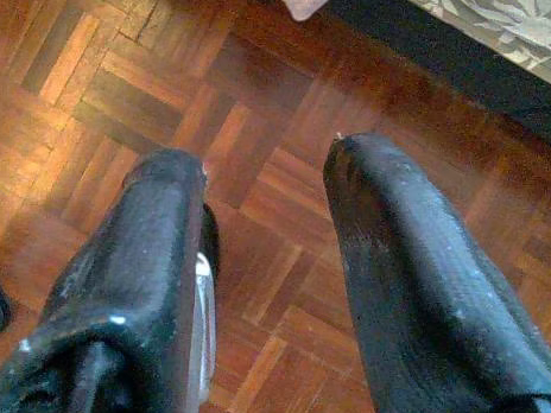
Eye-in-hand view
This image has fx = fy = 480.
- Find the depth of point (x=67, y=154). (Unit: cm)
- 63.0 centimeters
- Depth ordering question: point (x=228, y=373) in front of point (x=24, y=76) relative to the camera? Yes or no?
- no
- What's the camera depth reading for point (x=420, y=141)? (Unit: cm)
- 68.5 centimeters
- depth of point (x=62, y=159)
(Unit: cm)
- 63.0 centimeters
- Tell me the distance between the camera and point (x=20, y=322). (Unit: cm)
- 64.2 centimeters
- how far away is point (x=75, y=201) from the camera in this shot
(Unit: cm)
- 63.7 centimeters
